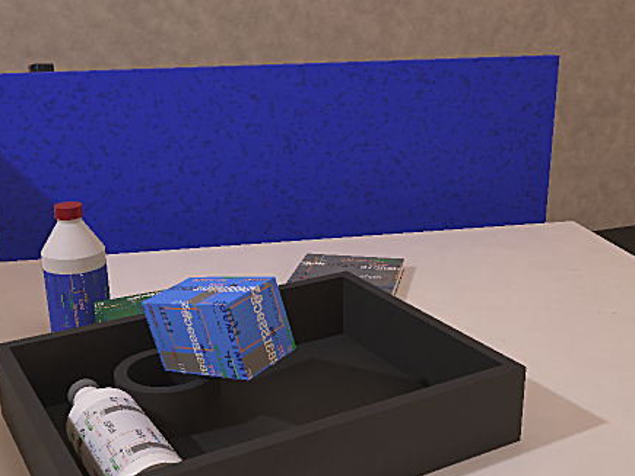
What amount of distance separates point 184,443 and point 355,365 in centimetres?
22.6

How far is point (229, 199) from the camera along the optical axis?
4.741ft

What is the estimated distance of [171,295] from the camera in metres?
0.789

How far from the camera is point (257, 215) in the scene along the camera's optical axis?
146.3cm

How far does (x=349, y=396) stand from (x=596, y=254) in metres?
0.589

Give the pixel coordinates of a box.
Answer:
(221,326)

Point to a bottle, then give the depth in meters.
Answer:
(73,269), 0.919 meters

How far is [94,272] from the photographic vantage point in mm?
932

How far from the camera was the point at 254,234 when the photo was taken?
1472 mm

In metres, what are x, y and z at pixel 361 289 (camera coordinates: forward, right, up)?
(0.947, 0.049, -0.058)

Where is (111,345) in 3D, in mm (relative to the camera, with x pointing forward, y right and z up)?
(854, -208, -109)

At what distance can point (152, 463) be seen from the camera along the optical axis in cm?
61.9

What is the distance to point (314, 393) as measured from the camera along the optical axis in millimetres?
856

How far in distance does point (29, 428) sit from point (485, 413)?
0.383 metres

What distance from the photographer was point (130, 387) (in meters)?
0.770
